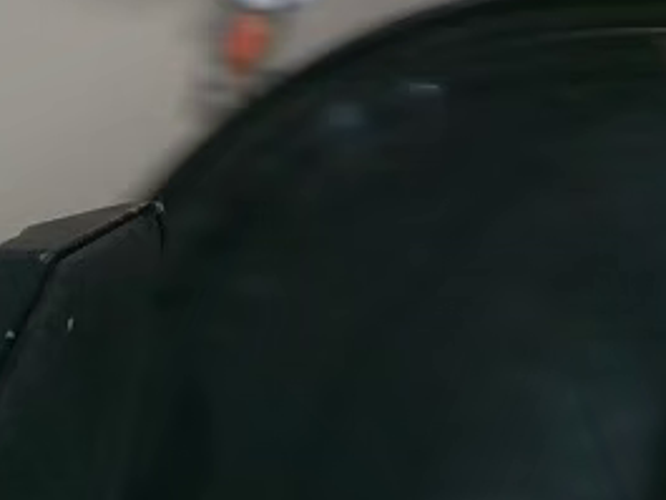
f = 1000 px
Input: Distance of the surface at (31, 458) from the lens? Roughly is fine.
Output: I'd estimate 7 cm.
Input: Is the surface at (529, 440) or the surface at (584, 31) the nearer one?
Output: Pretty sure it's the surface at (529, 440).
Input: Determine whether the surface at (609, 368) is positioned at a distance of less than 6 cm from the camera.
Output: No.
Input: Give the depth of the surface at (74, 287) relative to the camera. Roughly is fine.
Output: 8 cm from the camera.
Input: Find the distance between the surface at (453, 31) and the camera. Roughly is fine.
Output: Somewhere near 15 cm.
